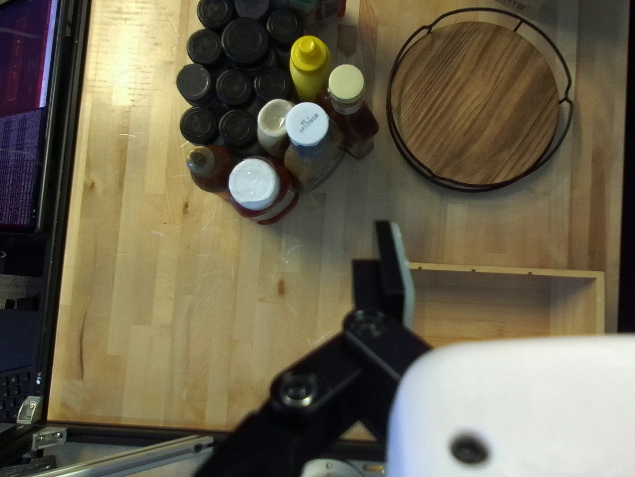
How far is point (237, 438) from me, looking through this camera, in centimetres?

9.6 centimetres

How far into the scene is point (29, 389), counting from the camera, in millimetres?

659 millimetres

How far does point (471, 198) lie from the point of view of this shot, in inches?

24.9 inches

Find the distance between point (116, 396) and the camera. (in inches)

25.5 inches

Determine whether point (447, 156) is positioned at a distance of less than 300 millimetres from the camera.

no

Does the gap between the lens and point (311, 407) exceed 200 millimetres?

no

